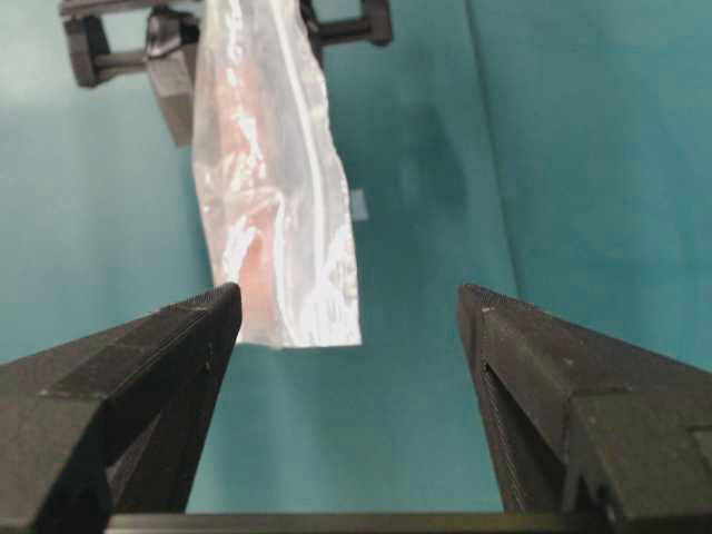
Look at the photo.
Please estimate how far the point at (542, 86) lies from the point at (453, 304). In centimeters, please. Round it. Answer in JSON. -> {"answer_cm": 14}
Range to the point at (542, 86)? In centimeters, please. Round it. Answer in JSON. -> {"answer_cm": 44}
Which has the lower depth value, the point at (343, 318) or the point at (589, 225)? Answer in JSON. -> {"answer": "point at (343, 318)"}
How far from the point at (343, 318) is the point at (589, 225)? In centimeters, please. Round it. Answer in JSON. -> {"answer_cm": 25}
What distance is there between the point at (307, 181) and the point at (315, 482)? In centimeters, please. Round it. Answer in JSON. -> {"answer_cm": 22}
